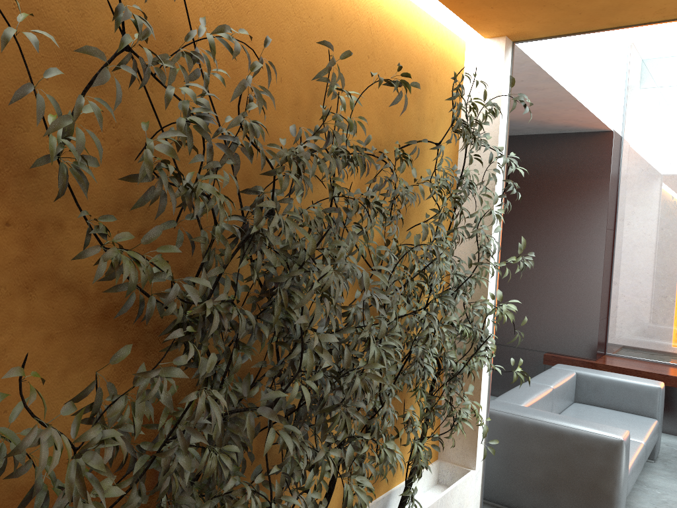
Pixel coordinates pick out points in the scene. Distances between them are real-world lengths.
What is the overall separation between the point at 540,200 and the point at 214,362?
5.69 metres

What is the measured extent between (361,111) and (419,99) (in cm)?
58

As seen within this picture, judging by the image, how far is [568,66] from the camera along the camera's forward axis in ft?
15.0

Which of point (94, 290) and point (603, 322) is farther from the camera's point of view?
point (603, 322)

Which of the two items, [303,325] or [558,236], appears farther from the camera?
[558,236]

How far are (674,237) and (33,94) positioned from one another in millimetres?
6336

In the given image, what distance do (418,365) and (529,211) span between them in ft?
15.4

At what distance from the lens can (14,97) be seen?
50.6 inches

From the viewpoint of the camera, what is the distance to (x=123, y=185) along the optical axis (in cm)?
173

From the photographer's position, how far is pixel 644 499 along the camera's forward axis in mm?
4230

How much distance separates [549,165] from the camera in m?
6.42

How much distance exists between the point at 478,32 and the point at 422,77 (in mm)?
551

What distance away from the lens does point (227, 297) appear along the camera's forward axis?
1.66 meters

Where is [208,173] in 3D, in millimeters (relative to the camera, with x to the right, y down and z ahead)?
(-381, -236, 1721)

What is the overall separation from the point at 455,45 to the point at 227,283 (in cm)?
242

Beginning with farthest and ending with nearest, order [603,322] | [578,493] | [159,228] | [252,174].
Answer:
[603,322] → [578,493] → [252,174] → [159,228]

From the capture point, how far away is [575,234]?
20.5 feet

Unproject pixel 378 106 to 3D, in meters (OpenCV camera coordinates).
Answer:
(0.19, -0.71, 2.84)

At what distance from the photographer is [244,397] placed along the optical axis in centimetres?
182

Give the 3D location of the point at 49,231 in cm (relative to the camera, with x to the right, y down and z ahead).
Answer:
(-77, -6, 156)

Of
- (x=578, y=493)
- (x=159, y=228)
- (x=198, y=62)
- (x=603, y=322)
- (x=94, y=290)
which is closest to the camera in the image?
(x=159, y=228)

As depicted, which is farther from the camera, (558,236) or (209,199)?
(558,236)

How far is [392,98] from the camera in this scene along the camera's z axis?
2.94 metres
